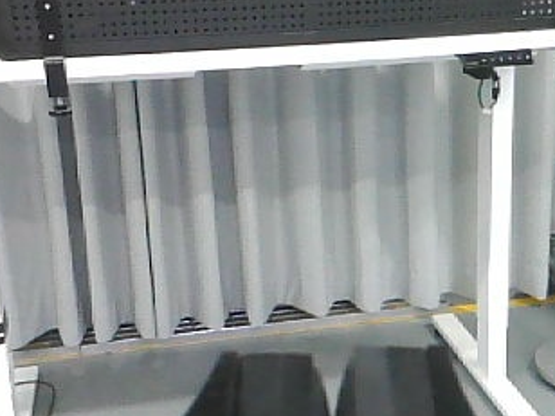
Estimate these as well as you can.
Of the two, the spot at (11, 94) and the spot at (307, 397), the one nearest the camera is the spot at (307, 397).
The distance from the spot at (11, 94) to the spot at (63, 171) is twenty-one centimetres.
Relative to the camera, the spot at (274, 413) sits at a depth of ten centimetres.
The distance from the camera to the spot at (521, 289) is two hundred forty-seven centimetres.
The camera is separated from the spot at (112, 397) by two hundred eight centimetres.
The range from the camera to the spot at (63, 171) is two hundred thirteen centimetres.
Along the camera's viewing axis, the spot at (530, 107) is two hundred thirty-one centimetres out.
